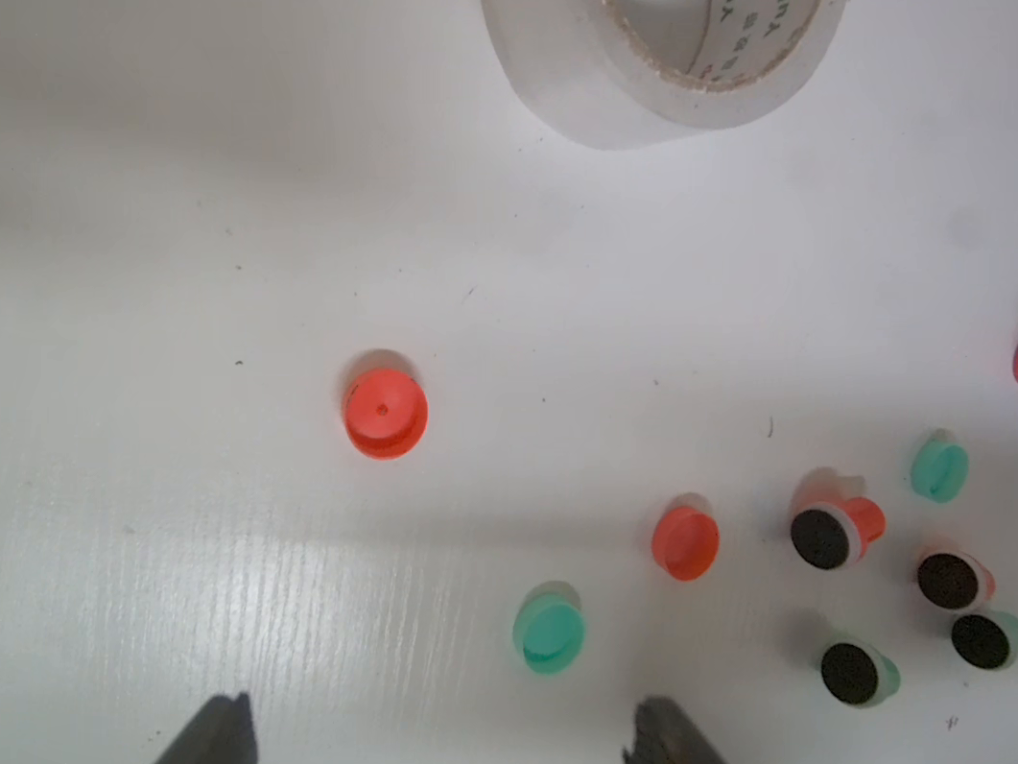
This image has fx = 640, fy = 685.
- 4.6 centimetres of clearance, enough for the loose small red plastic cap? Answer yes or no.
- yes
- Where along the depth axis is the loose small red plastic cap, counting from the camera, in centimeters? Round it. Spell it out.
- twenty centimetres
